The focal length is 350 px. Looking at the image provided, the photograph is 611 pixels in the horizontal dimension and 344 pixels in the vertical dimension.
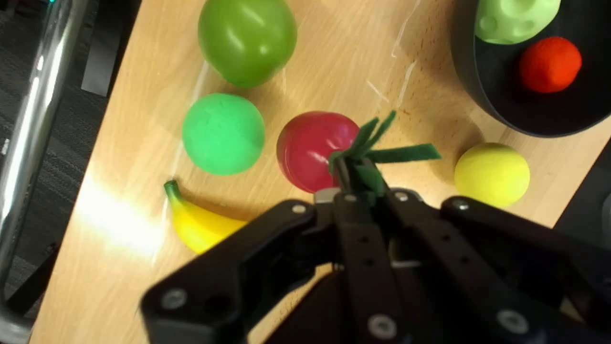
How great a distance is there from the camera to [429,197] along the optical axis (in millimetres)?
345

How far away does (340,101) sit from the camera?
299 millimetres

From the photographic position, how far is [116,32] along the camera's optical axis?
95.9cm

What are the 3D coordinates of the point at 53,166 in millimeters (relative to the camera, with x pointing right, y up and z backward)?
(-797, 25, -1102)

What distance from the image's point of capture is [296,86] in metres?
0.29

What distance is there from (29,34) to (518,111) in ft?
3.84

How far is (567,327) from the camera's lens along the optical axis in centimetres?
7.1

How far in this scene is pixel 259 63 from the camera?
225 millimetres

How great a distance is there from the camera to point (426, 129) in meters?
0.32

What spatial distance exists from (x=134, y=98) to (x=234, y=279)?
0.23 metres

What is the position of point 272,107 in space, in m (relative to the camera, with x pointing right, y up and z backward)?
(-0.028, 0.055, -0.290)

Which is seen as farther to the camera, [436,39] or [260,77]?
[436,39]

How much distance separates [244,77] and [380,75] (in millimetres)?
126

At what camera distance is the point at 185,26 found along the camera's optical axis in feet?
0.85

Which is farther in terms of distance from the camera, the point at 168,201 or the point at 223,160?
the point at 168,201

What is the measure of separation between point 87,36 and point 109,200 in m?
0.97

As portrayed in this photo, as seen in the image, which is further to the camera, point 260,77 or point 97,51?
point 97,51

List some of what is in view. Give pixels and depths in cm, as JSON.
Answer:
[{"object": "pale green dimpled fruit", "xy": [518, 18], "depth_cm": 24.8}]
